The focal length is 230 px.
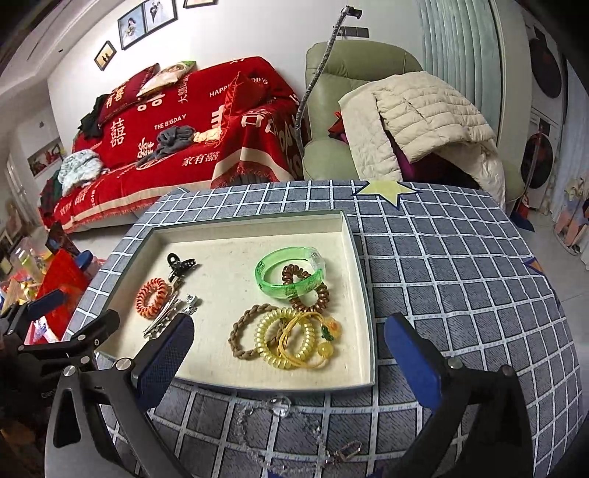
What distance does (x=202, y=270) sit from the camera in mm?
275

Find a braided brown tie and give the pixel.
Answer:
[245, 331]

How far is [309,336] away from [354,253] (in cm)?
9.6

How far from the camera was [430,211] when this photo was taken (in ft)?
1.02

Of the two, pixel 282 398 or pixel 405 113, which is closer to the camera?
pixel 282 398

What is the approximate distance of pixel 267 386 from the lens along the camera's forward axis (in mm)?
165

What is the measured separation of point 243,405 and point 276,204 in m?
0.30

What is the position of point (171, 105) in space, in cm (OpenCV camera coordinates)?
(-86.5, -107.9, 125.6)

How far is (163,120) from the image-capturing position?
1.31 metres

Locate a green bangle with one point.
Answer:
(291, 276)

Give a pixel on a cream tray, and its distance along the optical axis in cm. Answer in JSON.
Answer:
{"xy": [361, 295], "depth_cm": 19.5}

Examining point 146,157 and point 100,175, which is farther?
point 100,175

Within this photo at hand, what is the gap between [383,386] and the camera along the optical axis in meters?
0.15

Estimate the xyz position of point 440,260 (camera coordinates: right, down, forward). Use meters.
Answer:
(0.191, 0.012, 0.239)

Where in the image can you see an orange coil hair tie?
(153,297)

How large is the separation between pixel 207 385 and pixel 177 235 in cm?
24.2

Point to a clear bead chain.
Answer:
(287, 423)

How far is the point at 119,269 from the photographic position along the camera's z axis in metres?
0.30

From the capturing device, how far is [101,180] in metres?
1.20

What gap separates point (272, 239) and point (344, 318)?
146 millimetres

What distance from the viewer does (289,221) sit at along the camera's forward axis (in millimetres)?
295

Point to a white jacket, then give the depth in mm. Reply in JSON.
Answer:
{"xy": [416, 121], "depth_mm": 450}

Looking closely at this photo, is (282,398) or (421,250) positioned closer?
(282,398)
